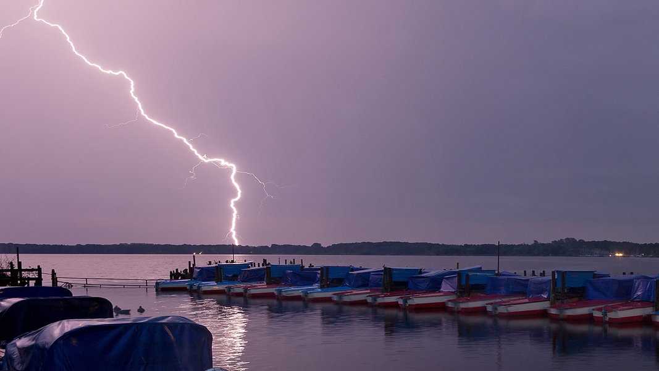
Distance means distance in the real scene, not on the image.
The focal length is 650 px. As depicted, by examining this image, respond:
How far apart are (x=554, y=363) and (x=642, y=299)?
17181 millimetres

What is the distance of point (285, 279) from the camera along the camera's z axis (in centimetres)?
7250

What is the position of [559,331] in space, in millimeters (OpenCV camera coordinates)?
(14049, 8908, 39688)

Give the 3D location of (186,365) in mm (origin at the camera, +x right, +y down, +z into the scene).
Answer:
(-3423, 4286, 15547)

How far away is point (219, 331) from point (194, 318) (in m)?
8.52

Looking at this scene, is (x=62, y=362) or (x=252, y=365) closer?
(x=62, y=362)

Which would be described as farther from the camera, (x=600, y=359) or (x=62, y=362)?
(x=600, y=359)

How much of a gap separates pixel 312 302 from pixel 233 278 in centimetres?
1990

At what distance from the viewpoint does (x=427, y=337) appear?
3803 centimetres

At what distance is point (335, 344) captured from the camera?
3594 cm

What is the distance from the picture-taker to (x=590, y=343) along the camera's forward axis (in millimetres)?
35031

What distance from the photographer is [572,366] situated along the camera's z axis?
2889 centimetres

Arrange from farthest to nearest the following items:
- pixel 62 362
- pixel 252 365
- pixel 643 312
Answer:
pixel 643 312 > pixel 252 365 > pixel 62 362

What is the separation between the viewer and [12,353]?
1625cm

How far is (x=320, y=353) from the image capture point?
32.4 m

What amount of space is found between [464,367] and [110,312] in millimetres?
15622

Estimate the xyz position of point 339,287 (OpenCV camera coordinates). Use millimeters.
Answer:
(966, 9993, 63625)

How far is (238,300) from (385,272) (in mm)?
16091

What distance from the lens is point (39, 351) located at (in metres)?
15.0

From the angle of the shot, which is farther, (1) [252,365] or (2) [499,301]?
(2) [499,301]

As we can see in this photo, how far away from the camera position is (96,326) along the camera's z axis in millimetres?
14820

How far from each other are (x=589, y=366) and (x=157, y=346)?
21.1 metres

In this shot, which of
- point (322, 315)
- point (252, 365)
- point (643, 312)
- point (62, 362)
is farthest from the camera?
point (322, 315)
